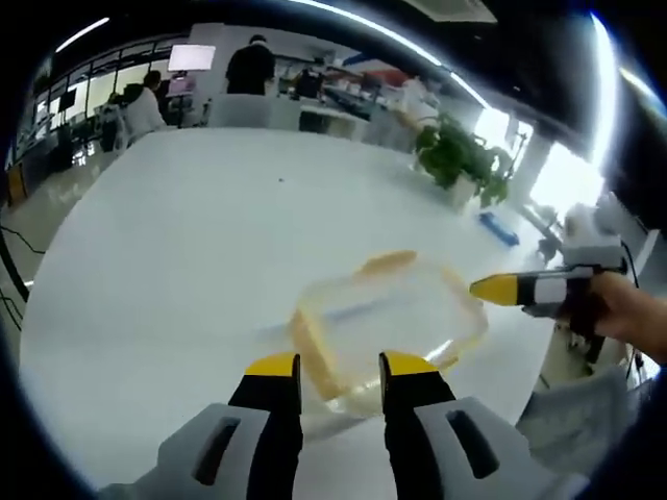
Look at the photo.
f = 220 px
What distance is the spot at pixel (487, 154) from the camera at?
About 54.3 cm.

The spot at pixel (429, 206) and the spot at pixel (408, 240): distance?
About 25.1 cm.

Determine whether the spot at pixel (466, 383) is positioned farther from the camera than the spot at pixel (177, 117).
No.

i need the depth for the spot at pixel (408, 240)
About 40.0 cm.

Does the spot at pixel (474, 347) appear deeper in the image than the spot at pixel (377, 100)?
No.

